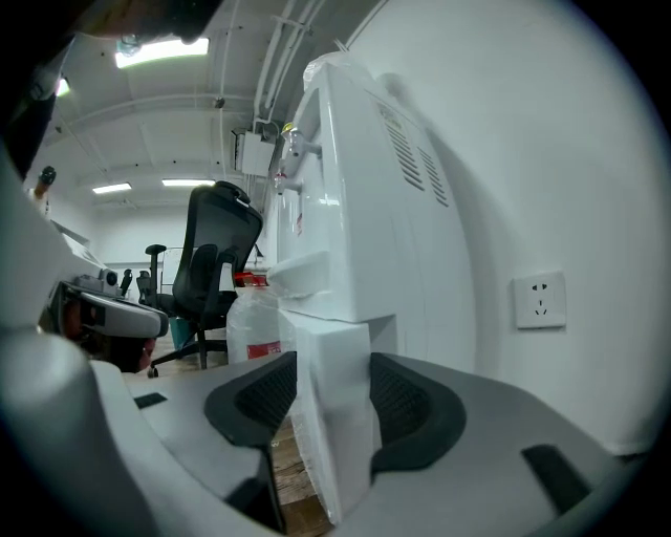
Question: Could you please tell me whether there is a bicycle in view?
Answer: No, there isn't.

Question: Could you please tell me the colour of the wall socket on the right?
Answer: White

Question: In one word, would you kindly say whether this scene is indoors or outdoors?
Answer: Indoors

Question: Does the office chair @ <216, 261> appear closer to the camera than the spot @ <326, 337> in this picture? Return a boolean.
Answer: false

